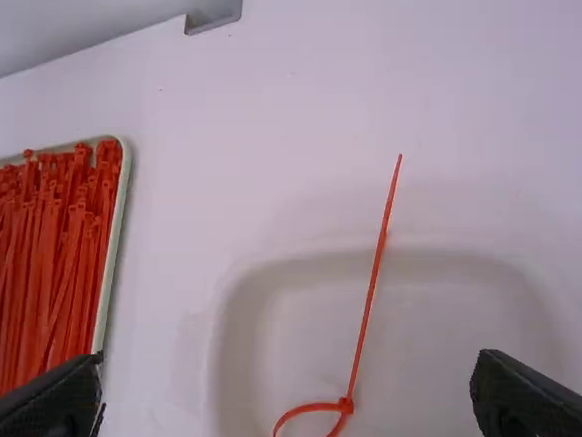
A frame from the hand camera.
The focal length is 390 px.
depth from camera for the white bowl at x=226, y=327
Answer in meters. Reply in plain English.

The white bowl at x=226, y=327 sits 0.240m from the camera.

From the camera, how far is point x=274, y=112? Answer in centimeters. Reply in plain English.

Relative to the camera, point x=274, y=112 sits at a depth of 32.4cm.

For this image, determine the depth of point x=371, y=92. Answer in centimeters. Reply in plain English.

Along the camera's viewing axis, point x=371, y=92 is 29.7cm out.

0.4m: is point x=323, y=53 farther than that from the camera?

no

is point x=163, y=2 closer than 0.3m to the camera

no

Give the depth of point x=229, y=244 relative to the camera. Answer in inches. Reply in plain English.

The camera is separated from point x=229, y=244 by 11.8in.

